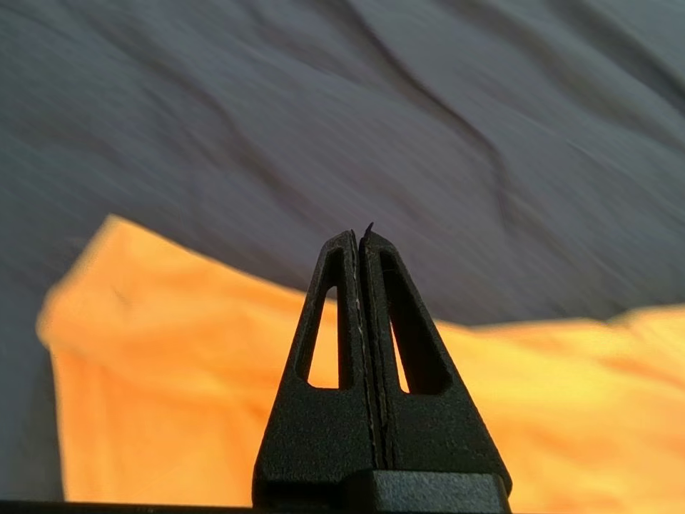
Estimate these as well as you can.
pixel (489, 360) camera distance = 24.5 centimetres
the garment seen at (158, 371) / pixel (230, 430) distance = 3.8 centimetres
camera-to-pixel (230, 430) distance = 18.6 centimetres
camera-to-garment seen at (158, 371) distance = 18.1 centimetres
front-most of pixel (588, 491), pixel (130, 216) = pixel (130, 216)
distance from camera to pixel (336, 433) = 7.6 centimetres
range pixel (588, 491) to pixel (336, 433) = 24.6 centimetres
